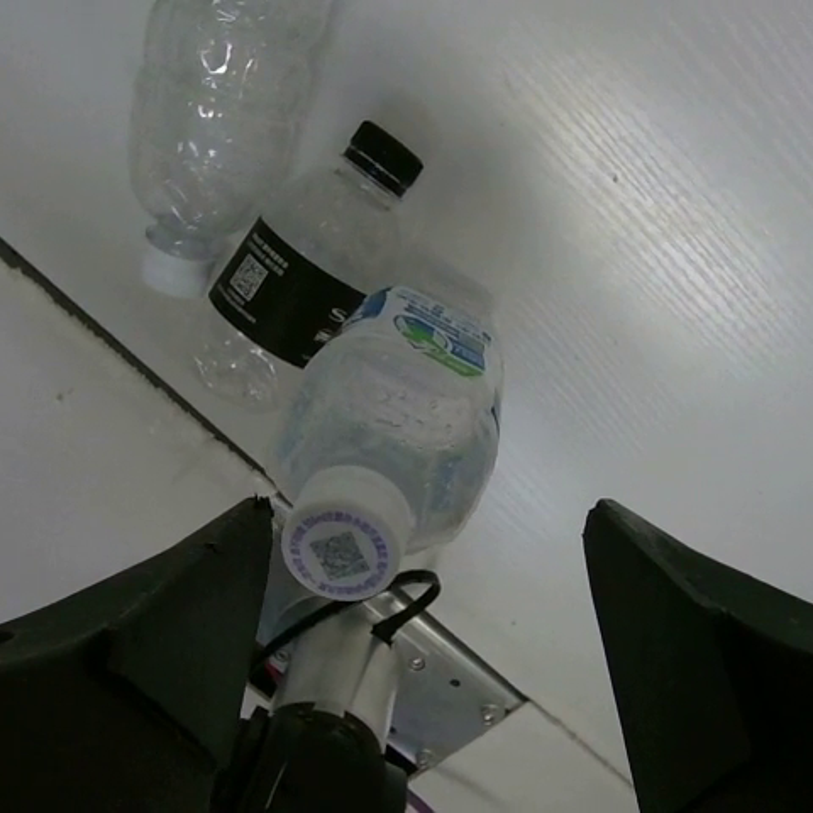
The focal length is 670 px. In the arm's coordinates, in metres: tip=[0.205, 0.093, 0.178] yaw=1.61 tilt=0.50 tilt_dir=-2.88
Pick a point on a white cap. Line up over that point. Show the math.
White cap: pixel (349, 525)
Where the gripper would land: (442, 447)
Error right in the image ≈ -0.019 m
Error up in the image ≈ -0.006 m
Image right, in the arm's axes = (cos(yaw), sin(yaw)) = (cos(1.61), sin(1.61)) = (-0.039, 0.999)
Image up, in the arm's axes = (-sin(yaw), cos(yaw)) = (-0.999, -0.039)
Move = error right × image right + error up × image up = -0.019 × (-0.039, 0.999) + (-0.006) × (-0.999, -0.039) = (0.007, -0.019) m
Goal = tip + move = (0.205, 0.093) + (0.007, -0.019) = (0.212, 0.074) m
Length of the move = √(0.007² + (-0.019)²) = 0.02025 m
Lined up before the move (within 0.02 m)? 0.02025 ≥ 0.02, so no
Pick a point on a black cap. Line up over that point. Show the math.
Black cap: pixel (390, 165)
Where the gripper would land: (442, 447)
Error right in the image ≈ -0.036 m
Error up in the image ≈ 0.069 m
Image right, in the arm's axes = (cos(yaw), sin(yaw)) = (cos(1.61), sin(1.61)) = (-0.039, 0.999)
Image up, in the arm's axes = (-sin(yaw), cos(yaw)) = (-0.999, -0.039)
Move = error right × image right + error up × image up = -0.036 × (-0.039, 0.999) + 0.069 × (-0.999, -0.039) = (-0.068, -0.039) m
Goal = tip + move = (0.205, 0.093) + (-0.068, -0.039) = (0.137, 0.054) m
Length of the move = √((-0.068)² + (-0.039)²) = 0.078 m
Lined up before the move (within 0.02 m)? 0.078 ≥ 0.02, so no
